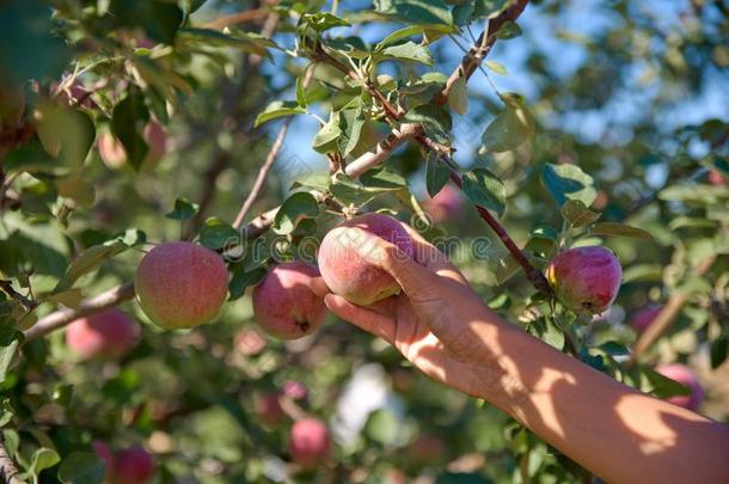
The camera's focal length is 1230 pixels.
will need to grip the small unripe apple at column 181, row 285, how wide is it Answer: 6.8 centimeters
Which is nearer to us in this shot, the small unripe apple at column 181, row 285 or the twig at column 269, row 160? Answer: the small unripe apple
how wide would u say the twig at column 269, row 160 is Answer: 0.7 centimeters
